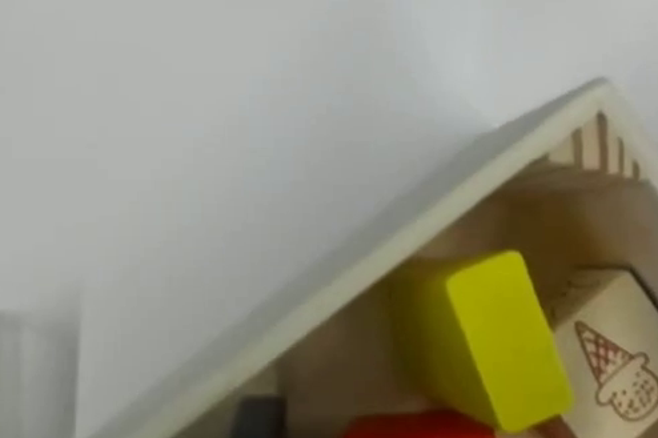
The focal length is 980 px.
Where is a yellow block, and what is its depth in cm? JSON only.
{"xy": [474, 340], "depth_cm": 17.2}
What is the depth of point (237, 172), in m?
0.223
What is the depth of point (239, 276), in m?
0.223
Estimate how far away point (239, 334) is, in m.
0.210
